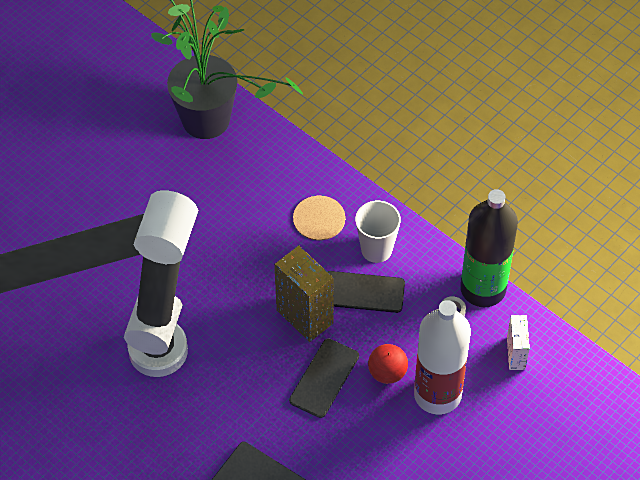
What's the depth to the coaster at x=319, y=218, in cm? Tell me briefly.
About 338 cm from the camera.
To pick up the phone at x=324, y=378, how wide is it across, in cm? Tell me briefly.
7 cm or so.
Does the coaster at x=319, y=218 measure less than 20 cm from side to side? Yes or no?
yes
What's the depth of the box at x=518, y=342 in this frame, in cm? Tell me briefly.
Approximately 314 cm.
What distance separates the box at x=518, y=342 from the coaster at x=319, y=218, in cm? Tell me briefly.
About 49 cm apart.
